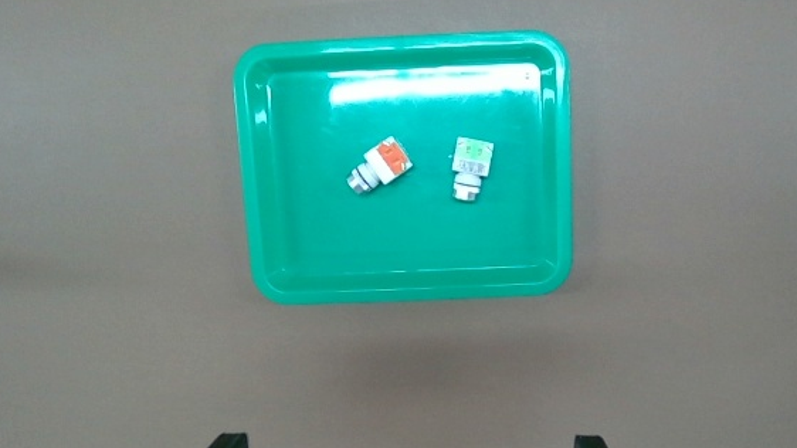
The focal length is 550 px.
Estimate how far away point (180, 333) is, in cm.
60.6
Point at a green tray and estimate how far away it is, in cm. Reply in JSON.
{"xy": [316, 102], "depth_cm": 56.8}
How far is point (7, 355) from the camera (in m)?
0.61
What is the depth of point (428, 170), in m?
0.58
